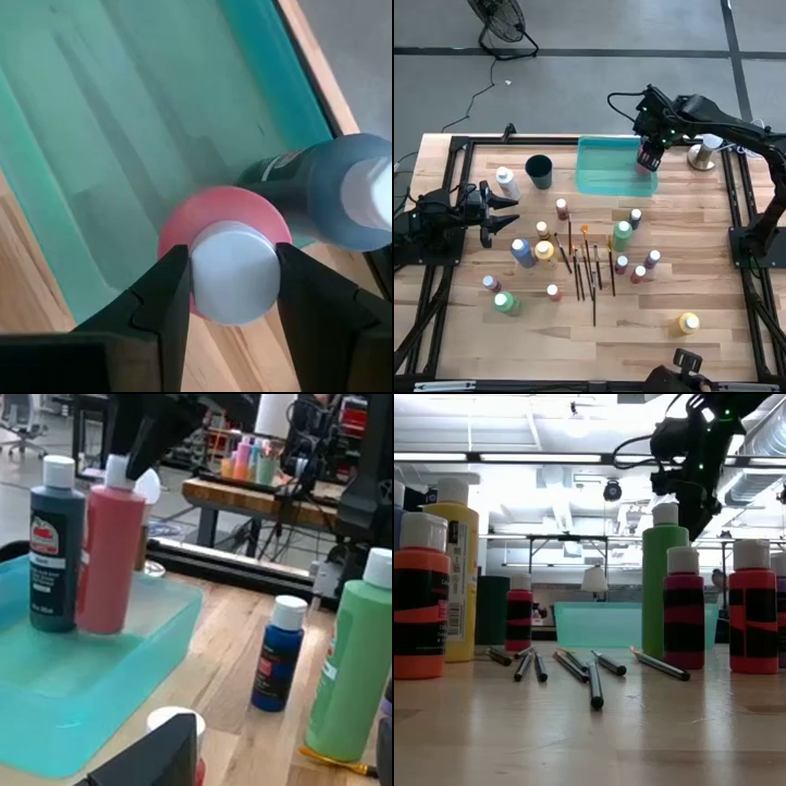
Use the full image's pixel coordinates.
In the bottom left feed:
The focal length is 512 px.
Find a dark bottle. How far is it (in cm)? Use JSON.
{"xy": [54, 542], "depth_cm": 48.1}
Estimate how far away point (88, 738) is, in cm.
35.0
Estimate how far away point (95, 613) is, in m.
0.500
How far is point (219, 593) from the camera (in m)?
0.725
